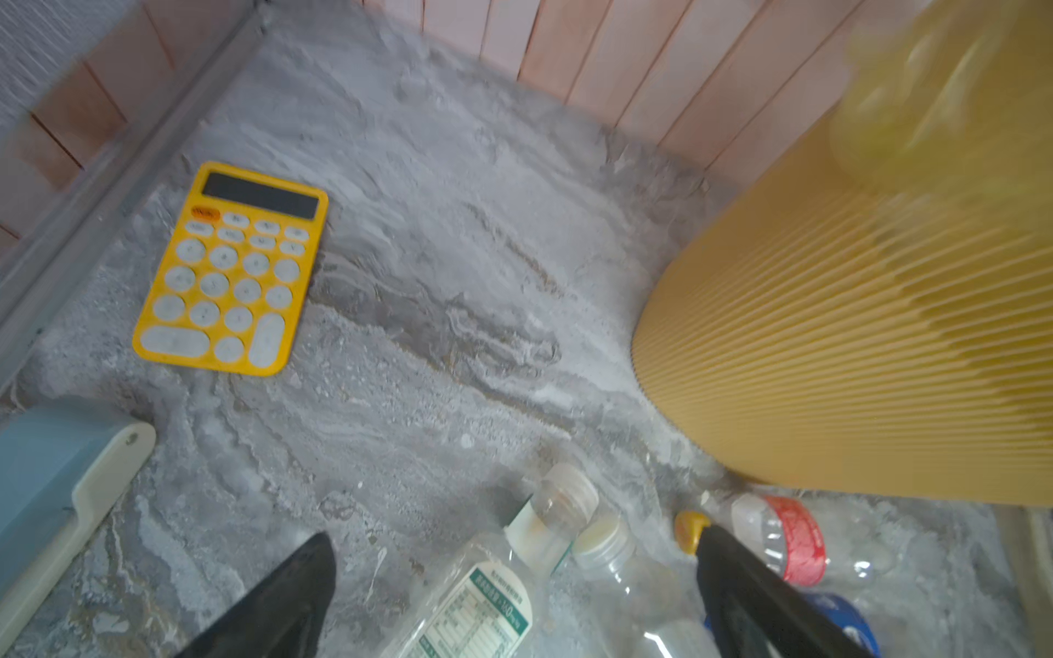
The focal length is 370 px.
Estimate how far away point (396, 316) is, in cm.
29.2
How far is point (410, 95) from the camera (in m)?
0.369
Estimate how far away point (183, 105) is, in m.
0.296
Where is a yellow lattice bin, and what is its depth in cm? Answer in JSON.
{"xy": [842, 344], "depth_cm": 18.7}
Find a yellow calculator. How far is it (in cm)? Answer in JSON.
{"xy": [228, 291], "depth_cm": 25.0}
